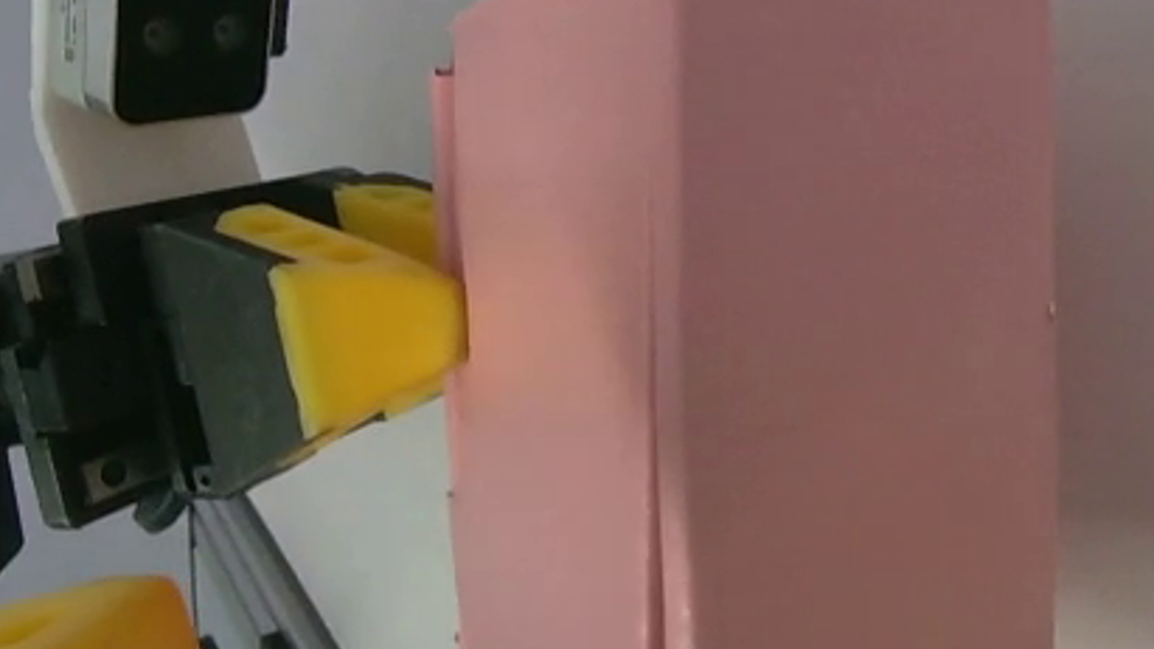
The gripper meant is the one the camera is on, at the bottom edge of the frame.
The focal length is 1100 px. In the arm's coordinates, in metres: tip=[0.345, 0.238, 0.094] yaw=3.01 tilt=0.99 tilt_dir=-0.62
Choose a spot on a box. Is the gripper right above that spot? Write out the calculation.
Box: at (838, 380)
Where the gripper would land: (742, 625)
Error right in the picture ≈ 0.003 m
Error up in the picture ≈ 0.021 m
Picture right, in the arm's axes = (cos(yaw), sin(yaw)) = (cos(3.01), sin(3.01)) = (-0.991, 0.131)
Picture up, in the arm's axes = (-sin(yaw), cos(yaw)) = (-0.131, -0.991)
Move = error right × picture right + error up × picture up = 0.003 × (-0.991, 0.131) + 0.021 × (-0.131, -0.991) = (-0.006, -0.020) m
New position = tip + move = (0.345, 0.238) + (-0.006, -0.020) = (0.339, 0.218) m
Length of the move = √((-0.006)² + (-0.020)²) = 0.021 m
Lined up (within 0.02 m)? 0.021 ≥ 0.02, so no
